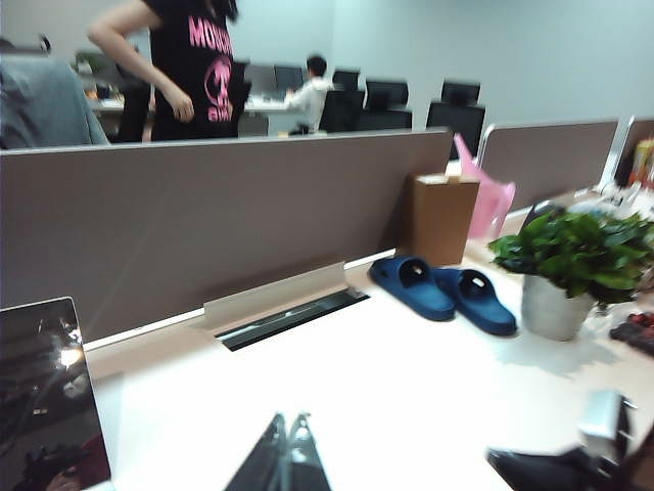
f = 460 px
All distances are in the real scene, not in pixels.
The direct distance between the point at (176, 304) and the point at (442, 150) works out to 76.2 centimeters.
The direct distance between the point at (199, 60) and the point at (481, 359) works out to 147.1 centimeters.
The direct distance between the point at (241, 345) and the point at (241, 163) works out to 32.9 centimeters.
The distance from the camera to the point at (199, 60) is 173.1 centimeters.
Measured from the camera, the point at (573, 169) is 186.3 centimeters away.
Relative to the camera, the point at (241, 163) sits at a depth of 82.8 centimeters.
